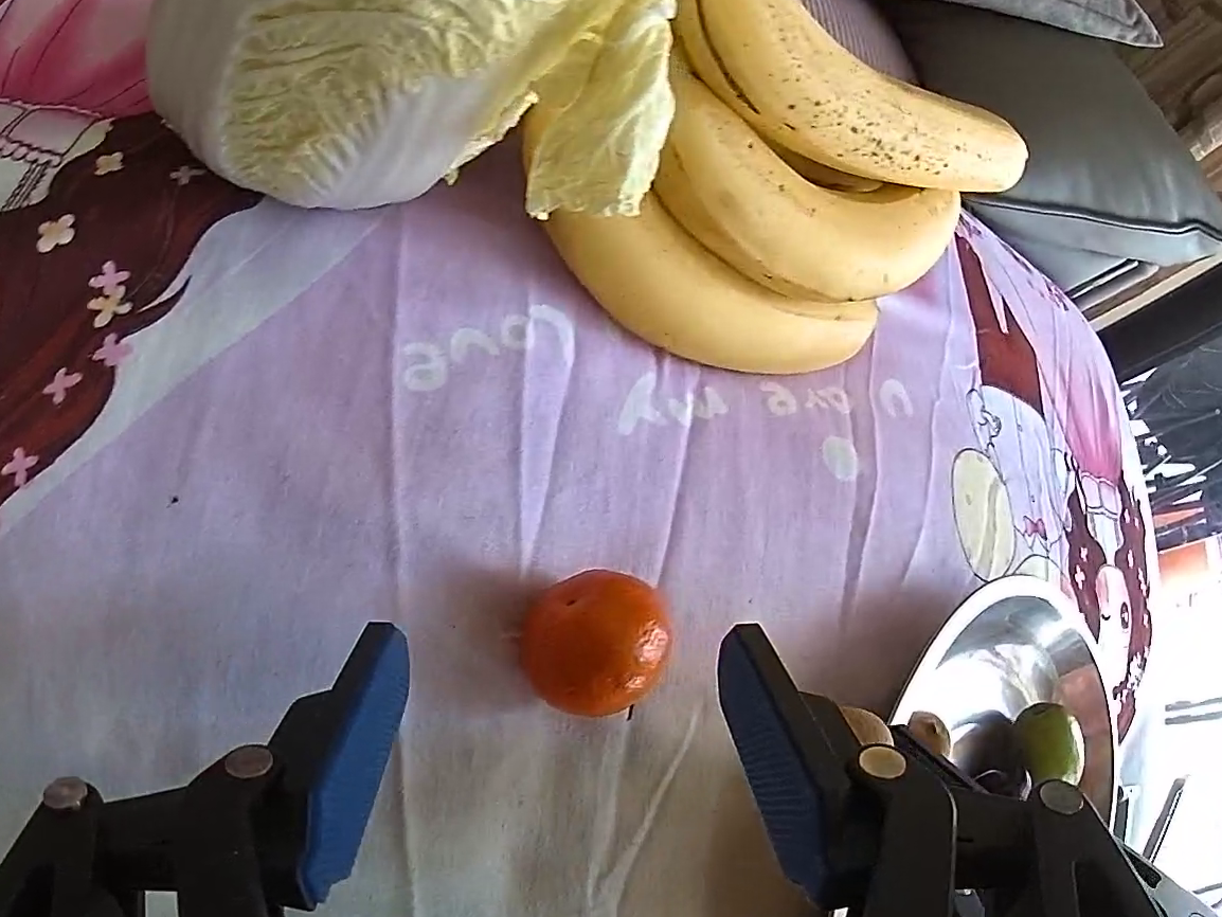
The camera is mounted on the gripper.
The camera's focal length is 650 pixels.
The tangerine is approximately 3.6 centimeters in width.
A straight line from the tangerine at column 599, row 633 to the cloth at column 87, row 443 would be 13.4 centimeters long.
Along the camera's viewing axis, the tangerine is 14.2 centimeters out.
